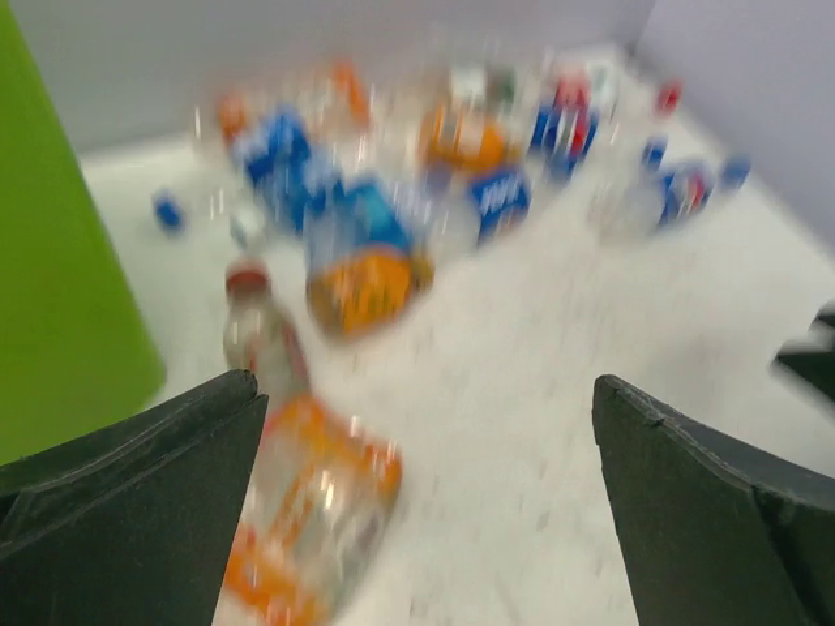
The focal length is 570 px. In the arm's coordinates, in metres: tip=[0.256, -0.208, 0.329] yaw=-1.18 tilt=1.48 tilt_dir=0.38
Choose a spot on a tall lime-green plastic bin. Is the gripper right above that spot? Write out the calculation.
Tall lime-green plastic bin: at (25, 355)
Spot straight below the gripper: (372, 584)
Error right in the image ≈ -0.211 m
Error up in the image ≈ 0.089 m
Image right, in the arm's axes = (cos(yaw), sin(yaw)) = (cos(-1.18), sin(-1.18)) = (0.381, -0.925)
Image up, in the arm's axes = (-sin(yaw), cos(yaw)) = (0.925, 0.381)
Move = error right * image right + error up * image up = -0.211 * (0.381, -0.925) + 0.089 * (0.925, 0.381) = (0.002, 0.229) m
Goal = tip + move = (0.256, -0.208) + (0.002, 0.229) = (0.258, 0.021) m
Distance to move = sqrt(0.002^2 + 0.229^2) = 0.229 m
Lined up (within 0.02 m)? 0.229 >= 0.02, so no
